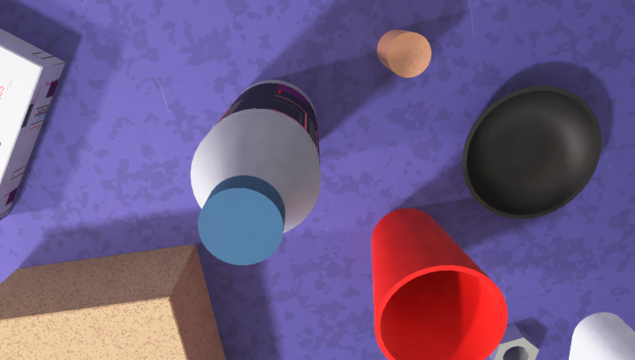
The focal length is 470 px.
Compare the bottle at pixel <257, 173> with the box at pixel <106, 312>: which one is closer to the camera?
Going with the bottle.
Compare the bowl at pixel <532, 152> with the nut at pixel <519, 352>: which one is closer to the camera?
Going with the bowl.
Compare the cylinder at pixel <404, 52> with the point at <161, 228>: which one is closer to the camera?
Going with the cylinder at pixel <404, 52>.
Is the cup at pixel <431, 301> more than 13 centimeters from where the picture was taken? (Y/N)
Y
